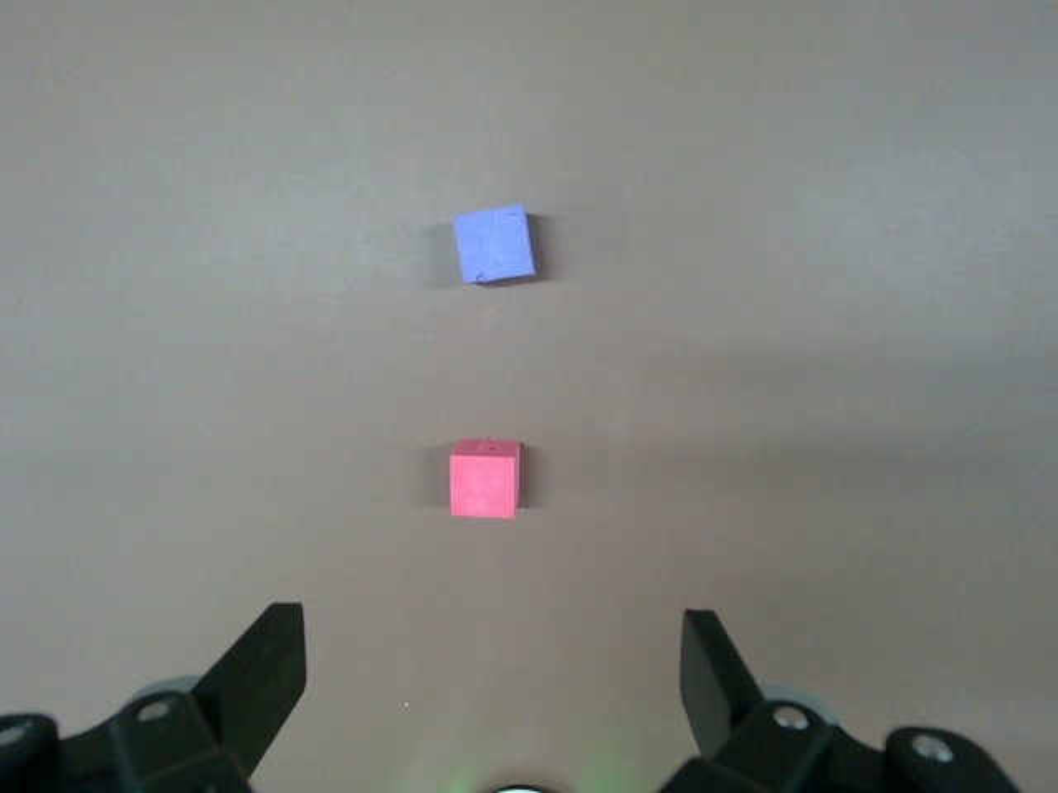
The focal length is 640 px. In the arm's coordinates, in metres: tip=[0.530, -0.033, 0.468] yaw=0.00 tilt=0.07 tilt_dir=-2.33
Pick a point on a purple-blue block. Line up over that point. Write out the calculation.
Purple-blue block: pixel (493, 243)
Where the gripper would land: (547, 399)
Error right in the image: about -0.042 m
Error up in the image: about 0.145 m
Image right, in the arm's axes = (cos(yaw), sin(yaw)) = (cos(0.00), sin(0.00)) = (1.000, 0.000)
Image up, in the arm's axes = (-sin(yaw), cos(yaw)) = (0.000, 1.000)
Move = error right * image right + error up * image up = -0.042 * (1.000, 0.000) + 0.145 * (0.000, 1.000) = (-0.042, 0.145) m
New position = tip + move = (0.530, -0.033) + (-0.042, 0.145) = (0.488, 0.112) m
Length of the move = sqrt((-0.042)^2 + 0.145^2) = 0.151 m
Lined up before the move (within 0.02 m)? 0.151 >= 0.02, so no
